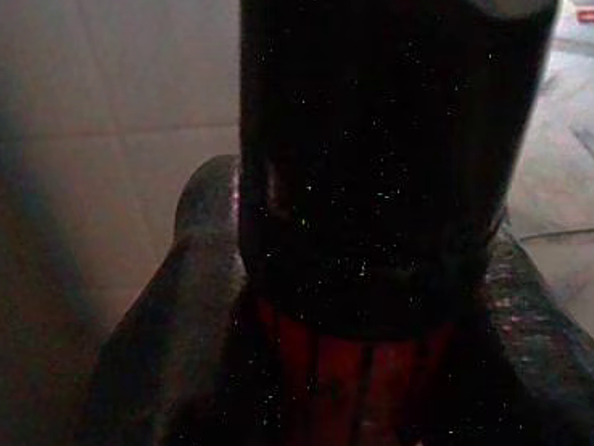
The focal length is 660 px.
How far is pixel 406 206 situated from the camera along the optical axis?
2.17 inches

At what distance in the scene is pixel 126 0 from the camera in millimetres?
574

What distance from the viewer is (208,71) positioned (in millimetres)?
616

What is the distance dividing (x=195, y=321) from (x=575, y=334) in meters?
0.036

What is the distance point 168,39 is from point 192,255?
563mm

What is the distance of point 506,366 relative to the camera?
62 mm

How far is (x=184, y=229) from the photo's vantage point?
0.077 meters

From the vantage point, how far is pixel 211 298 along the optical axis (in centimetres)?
6.5

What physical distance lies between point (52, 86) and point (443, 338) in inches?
25.47

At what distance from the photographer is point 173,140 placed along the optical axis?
0.676 metres

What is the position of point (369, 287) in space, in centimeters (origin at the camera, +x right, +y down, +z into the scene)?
(0.6, 0.6, 5.9)

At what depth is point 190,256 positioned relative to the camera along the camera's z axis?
0.071 m

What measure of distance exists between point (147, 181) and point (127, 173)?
2.2cm

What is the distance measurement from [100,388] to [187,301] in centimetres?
1.1

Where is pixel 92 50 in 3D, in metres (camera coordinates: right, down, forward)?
(-0.194, -0.163, 0.611)

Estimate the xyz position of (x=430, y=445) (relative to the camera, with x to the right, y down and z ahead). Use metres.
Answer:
(0.015, 0.025, 0.076)

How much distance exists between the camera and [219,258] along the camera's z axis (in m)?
0.070
